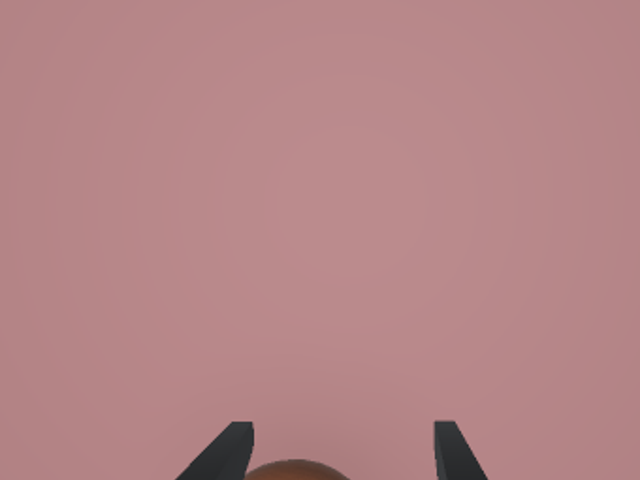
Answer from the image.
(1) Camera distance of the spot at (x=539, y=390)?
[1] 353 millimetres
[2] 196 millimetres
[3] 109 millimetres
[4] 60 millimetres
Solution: 2
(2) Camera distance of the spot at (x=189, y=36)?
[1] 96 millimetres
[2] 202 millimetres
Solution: 2
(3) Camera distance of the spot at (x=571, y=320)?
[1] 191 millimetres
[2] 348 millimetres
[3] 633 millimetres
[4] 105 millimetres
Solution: 1
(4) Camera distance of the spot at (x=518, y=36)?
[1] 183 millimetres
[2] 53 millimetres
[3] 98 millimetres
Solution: 1
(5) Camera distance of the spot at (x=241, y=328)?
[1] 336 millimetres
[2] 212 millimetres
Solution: 2
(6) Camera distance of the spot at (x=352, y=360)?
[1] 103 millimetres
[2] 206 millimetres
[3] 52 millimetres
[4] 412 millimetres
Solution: 2
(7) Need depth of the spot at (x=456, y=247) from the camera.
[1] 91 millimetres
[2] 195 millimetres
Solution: 2
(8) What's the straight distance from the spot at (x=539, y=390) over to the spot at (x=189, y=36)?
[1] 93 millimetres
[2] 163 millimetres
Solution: 2
